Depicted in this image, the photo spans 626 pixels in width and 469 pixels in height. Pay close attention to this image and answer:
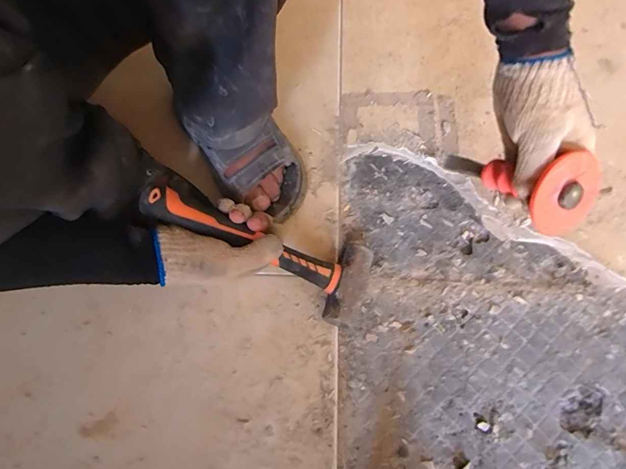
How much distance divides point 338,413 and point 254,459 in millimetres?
112

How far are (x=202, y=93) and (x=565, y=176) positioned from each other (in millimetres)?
365

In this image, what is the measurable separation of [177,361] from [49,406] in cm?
16.2

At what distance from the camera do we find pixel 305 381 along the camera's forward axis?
1.525ft

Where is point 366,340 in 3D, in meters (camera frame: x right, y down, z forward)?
(0.067, 0.136, 0.488)

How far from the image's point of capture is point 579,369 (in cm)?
48.5

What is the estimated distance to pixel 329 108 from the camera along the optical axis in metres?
0.572

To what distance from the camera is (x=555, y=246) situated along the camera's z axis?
526 millimetres

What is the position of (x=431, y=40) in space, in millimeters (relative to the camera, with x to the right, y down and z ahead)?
(185, -306, 609)

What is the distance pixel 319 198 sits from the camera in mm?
532

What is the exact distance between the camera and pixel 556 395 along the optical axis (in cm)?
47.7

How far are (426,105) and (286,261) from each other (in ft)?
1.060

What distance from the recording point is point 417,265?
519 millimetres

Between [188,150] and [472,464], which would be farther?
[188,150]

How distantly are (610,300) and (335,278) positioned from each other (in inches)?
14.42

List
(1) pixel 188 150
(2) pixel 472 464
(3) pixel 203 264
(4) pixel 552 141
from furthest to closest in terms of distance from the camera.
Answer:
(1) pixel 188 150 → (2) pixel 472 464 → (3) pixel 203 264 → (4) pixel 552 141

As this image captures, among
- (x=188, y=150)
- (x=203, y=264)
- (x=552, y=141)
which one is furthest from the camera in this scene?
(x=188, y=150)

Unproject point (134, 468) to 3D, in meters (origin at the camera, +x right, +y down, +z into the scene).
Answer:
(-0.211, 0.276, 0.441)

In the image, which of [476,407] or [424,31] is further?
[424,31]

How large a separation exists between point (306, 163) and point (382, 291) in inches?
8.16

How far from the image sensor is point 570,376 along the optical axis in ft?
1.583

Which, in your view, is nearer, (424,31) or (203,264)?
(203,264)

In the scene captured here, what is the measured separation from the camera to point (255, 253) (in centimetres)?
41.6
